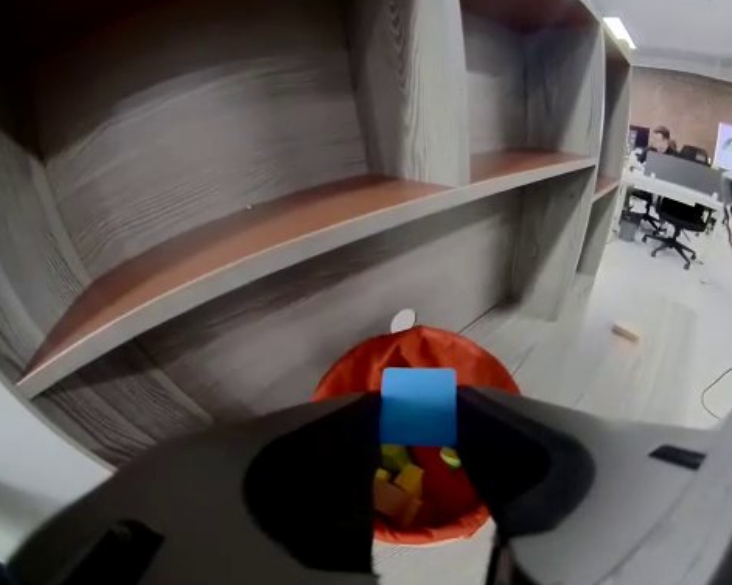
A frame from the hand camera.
How far from the blue block at x=420, y=402 is pixel x=527, y=171 in cm? Format: JSON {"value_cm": 19}
Tell me the distance from the viewpoint to the blue block at x=420, y=402. (in cm) Format: JSON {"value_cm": 10}
How far is pixel x=578, y=271 to the red container at x=347, y=371 in cm? Format: JSON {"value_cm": 69}
Depth ordering question: pixel x=527, y=171 in front of the red container at x=347, y=371 relative to the camera? Format: JSON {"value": true}
